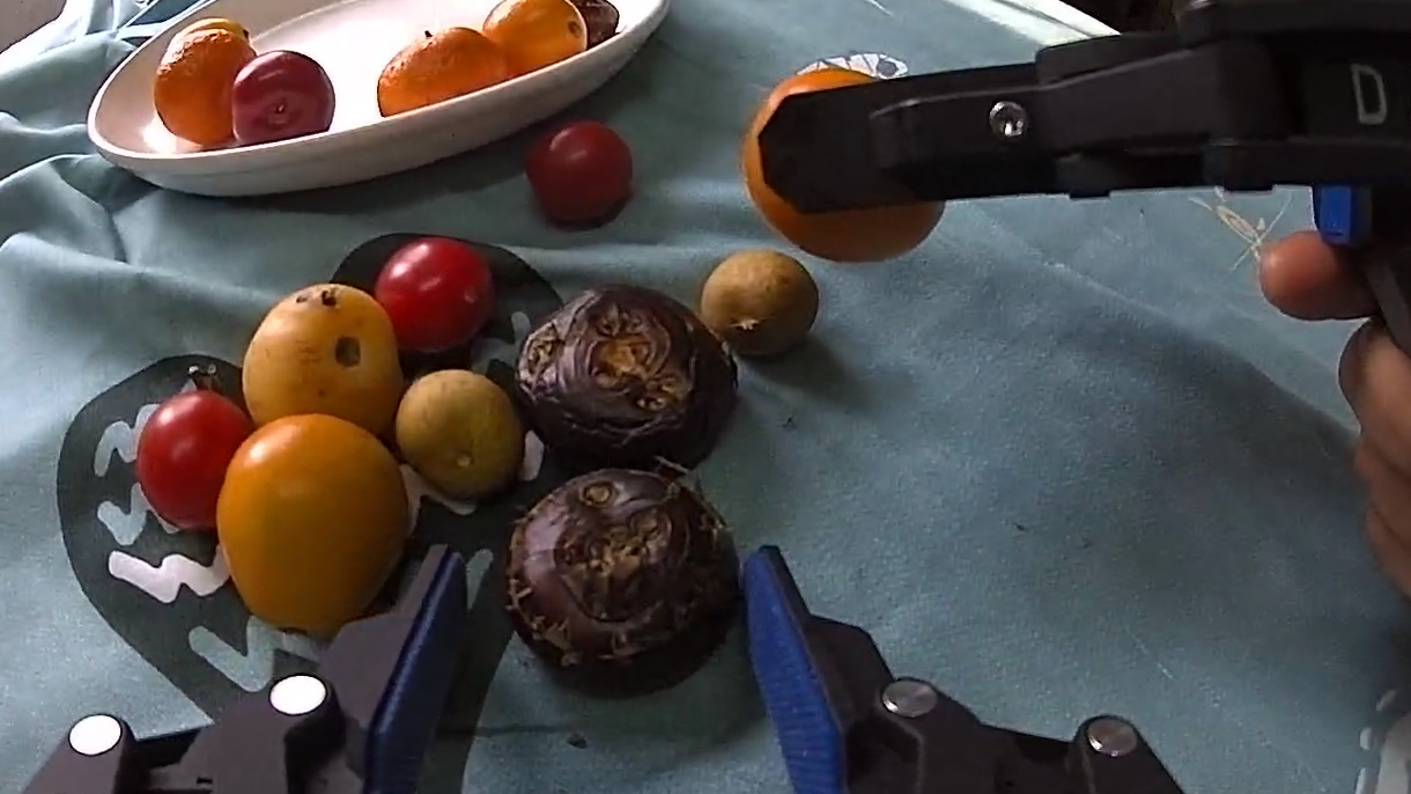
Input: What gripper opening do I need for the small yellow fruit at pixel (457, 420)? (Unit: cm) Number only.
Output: 2.9
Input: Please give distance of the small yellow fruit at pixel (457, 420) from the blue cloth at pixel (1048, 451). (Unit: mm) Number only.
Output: 138
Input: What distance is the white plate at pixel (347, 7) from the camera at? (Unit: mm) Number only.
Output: 329
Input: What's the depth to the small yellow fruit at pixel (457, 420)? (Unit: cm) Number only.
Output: 14.0
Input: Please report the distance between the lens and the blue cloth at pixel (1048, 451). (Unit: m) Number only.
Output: 0.148
